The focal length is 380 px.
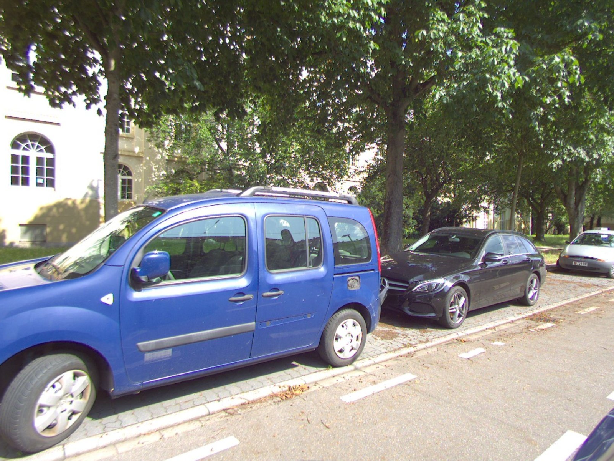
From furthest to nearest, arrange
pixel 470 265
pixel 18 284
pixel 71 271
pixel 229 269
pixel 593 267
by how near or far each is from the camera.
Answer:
pixel 593 267 → pixel 470 265 → pixel 229 269 → pixel 71 271 → pixel 18 284

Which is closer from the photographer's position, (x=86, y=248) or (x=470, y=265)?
(x=86, y=248)

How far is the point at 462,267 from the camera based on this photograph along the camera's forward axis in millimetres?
5997

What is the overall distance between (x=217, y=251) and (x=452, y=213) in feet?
101

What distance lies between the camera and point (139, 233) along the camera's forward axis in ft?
9.49

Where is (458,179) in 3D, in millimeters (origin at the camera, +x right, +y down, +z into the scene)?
(9074, -2947, 22587)

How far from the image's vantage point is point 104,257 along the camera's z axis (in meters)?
2.93

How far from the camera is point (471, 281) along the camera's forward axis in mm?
6015

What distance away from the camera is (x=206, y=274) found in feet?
14.2

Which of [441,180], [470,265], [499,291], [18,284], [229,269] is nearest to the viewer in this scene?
[18,284]

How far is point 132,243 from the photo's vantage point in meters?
2.89

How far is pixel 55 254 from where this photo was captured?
366 cm

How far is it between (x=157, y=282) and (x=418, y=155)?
17098 mm

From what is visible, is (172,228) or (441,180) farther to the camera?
(441,180)

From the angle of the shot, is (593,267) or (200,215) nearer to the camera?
(200,215)

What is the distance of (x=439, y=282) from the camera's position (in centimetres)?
565

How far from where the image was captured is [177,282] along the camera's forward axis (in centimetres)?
447

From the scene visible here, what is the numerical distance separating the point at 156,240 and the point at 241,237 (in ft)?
2.28

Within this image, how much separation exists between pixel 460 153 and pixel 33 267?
762 inches

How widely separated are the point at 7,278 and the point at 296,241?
3342 millimetres

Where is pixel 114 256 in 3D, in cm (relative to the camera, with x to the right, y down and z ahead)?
(-141, 18, 281)

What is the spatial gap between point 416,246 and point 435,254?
0.94 meters

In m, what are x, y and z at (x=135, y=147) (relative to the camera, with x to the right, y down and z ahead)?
(-10.92, -5.10, 24.36)
